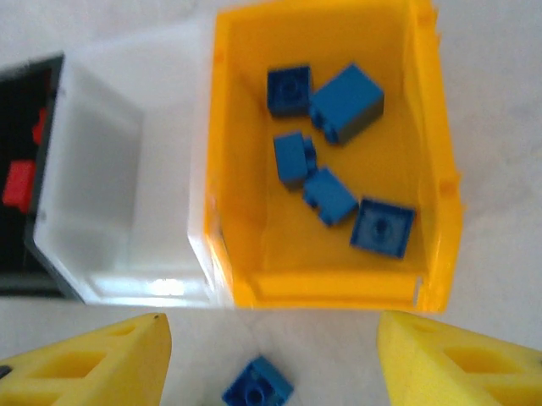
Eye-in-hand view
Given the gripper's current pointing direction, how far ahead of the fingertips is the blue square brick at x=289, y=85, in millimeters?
188 mm
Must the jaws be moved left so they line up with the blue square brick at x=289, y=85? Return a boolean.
false
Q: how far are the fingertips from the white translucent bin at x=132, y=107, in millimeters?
261 mm
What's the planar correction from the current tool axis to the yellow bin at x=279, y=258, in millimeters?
right 7 mm and down 66 mm
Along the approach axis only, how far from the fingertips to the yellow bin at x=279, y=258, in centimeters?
12.7 cm
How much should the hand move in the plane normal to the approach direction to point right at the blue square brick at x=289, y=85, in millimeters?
right 14 mm and up 43 mm
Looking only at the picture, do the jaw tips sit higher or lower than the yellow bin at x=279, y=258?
lower
